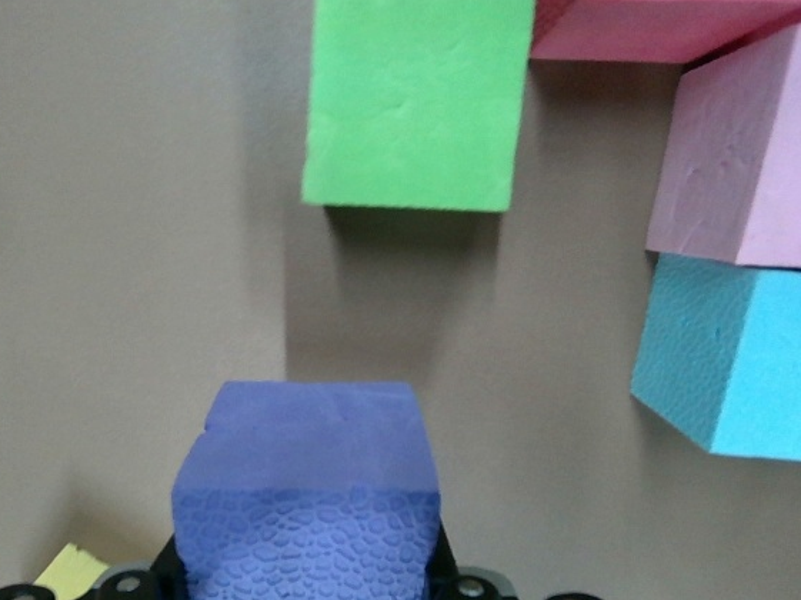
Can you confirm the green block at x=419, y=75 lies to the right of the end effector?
yes

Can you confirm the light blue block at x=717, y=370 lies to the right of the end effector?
yes

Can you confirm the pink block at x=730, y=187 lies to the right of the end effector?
yes

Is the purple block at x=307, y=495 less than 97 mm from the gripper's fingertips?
yes

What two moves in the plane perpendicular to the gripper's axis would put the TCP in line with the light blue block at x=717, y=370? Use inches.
5.0 in to the right, 2.1 in up

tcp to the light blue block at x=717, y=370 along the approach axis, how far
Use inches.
roughly 0.5 in

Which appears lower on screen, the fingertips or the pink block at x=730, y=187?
the fingertips

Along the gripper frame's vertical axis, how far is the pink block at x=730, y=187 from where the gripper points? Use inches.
4.3 in up

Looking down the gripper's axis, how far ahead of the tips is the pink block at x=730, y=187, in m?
roughly 0.011 m

